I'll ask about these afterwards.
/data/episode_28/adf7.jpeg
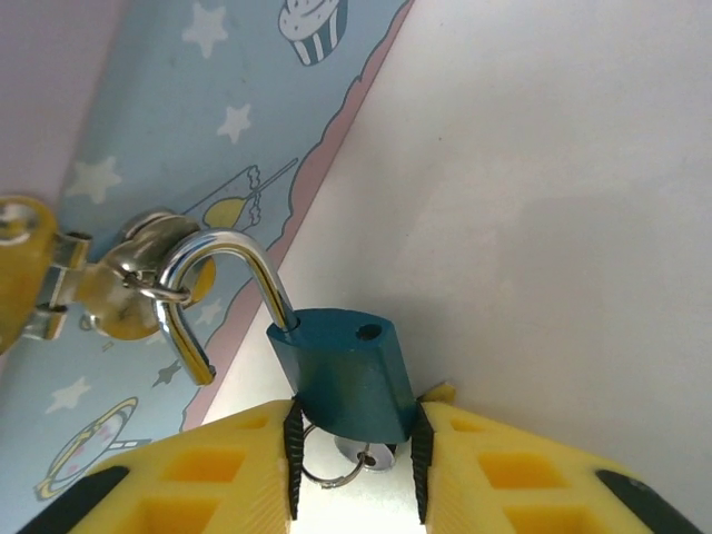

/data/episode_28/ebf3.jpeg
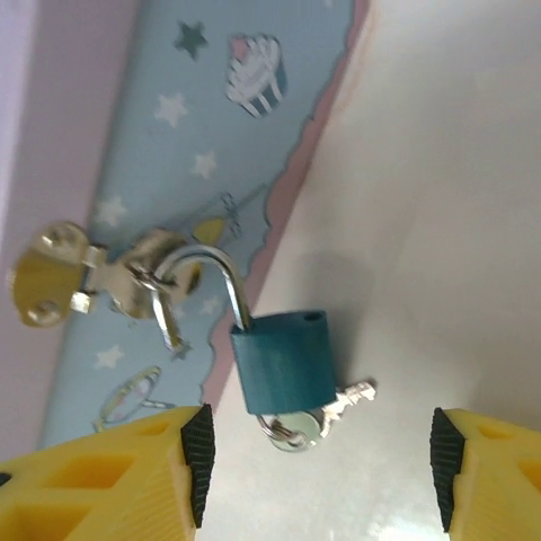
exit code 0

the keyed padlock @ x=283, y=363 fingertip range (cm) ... 2
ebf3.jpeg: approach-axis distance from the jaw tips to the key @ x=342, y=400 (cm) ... 2
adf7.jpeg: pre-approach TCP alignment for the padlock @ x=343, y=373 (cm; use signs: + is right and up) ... (0, 2)
